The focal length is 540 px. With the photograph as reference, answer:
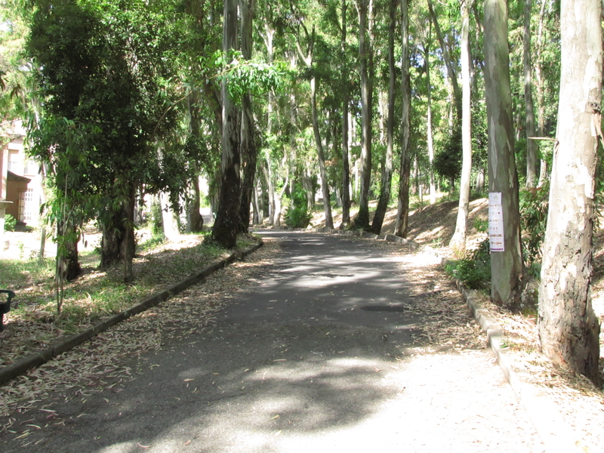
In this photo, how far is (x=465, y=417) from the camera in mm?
4281

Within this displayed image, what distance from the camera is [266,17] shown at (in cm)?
2914

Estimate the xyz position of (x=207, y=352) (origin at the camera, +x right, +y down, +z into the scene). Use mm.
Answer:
(-1065, 1413, 6102)

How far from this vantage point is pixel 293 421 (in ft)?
13.6

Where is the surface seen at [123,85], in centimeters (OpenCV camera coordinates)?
(-322, -254, 978)

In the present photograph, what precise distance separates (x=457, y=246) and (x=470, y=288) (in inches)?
266

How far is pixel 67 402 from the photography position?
4652 mm

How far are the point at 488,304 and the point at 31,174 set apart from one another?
148 feet

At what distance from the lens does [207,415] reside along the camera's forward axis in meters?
4.30

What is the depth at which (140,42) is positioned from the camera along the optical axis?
32.8ft

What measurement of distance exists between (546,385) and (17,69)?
68.3 ft

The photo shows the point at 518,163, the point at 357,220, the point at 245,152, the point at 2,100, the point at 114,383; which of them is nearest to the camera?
the point at 114,383

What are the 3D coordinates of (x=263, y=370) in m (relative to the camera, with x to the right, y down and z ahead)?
(-0.38, 1.44, 5.43)

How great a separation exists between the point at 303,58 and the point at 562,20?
28450 millimetres

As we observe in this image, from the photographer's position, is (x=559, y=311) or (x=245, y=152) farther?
(x=245, y=152)

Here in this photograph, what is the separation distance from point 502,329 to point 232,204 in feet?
34.1

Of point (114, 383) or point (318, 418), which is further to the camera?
point (114, 383)

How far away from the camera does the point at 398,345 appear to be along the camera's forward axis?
6391 mm

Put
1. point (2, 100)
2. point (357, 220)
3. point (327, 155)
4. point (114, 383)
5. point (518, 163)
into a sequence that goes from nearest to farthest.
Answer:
point (114, 383)
point (2, 100)
point (357, 220)
point (518, 163)
point (327, 155)

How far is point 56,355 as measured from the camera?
588 centimetres

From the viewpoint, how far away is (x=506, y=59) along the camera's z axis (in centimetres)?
794

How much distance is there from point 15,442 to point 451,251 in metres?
13.5

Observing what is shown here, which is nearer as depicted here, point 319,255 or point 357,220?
point 319,255
